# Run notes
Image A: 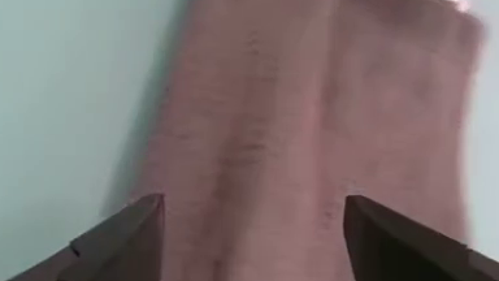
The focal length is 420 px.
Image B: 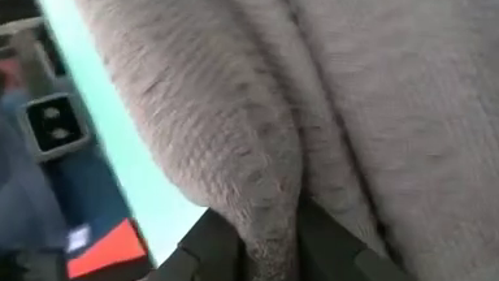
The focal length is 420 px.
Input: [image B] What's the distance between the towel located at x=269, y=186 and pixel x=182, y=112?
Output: Best guess: 0.027 m.
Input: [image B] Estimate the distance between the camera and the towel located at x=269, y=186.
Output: About 0.088 m.
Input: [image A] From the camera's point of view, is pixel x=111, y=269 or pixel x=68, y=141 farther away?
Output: The more distant is pixel x=68, y=141.
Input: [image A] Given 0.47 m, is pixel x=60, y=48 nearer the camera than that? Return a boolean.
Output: true
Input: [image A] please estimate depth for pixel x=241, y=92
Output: It's roughly 0.209 m from the lens.
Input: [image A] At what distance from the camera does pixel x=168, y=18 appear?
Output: Maybe 0.236 m.
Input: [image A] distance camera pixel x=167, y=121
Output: Looks like 0.198 m.
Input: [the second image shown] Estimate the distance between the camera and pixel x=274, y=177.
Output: It's 0.090 m away.
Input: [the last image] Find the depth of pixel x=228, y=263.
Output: The camera is 0.069 m from pixel x=228, y=263.
